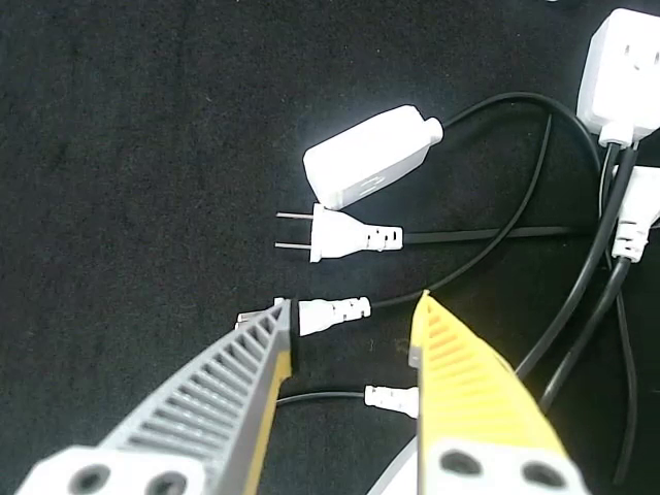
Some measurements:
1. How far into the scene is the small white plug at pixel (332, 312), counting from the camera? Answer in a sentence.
The small white plug at pixel (332, 312) lies at roughly 18.3 centimeters from the camera.
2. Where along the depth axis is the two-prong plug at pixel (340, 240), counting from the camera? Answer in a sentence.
The scene depth at the two-prong plug at pixel (340, 240) is 19.1 centimeters.
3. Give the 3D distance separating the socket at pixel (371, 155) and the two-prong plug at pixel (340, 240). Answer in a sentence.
The distance separating the socket at pixel (371, 155) and the two-prong plug at pixel (340, 240) is roughly 3.6 centimeters.
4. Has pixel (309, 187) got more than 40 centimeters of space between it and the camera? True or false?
False
